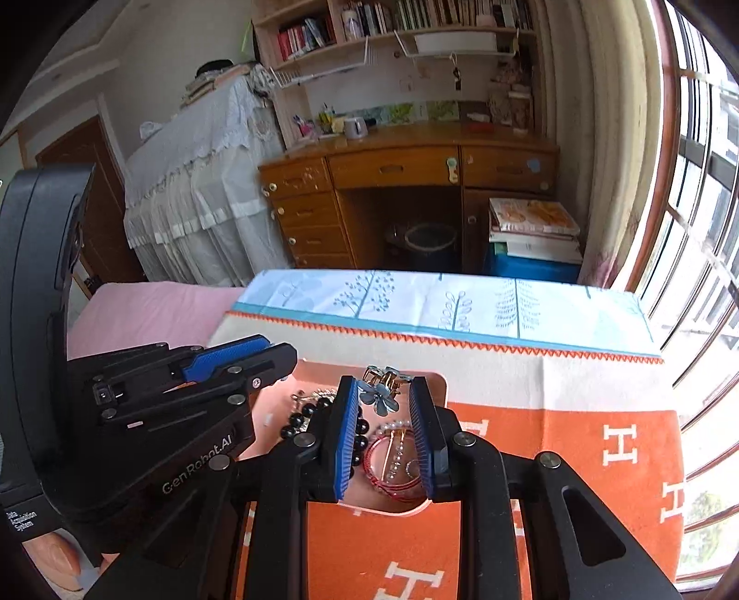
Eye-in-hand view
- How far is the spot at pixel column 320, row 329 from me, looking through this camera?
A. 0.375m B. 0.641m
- A
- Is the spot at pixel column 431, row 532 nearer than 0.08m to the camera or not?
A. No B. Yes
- A
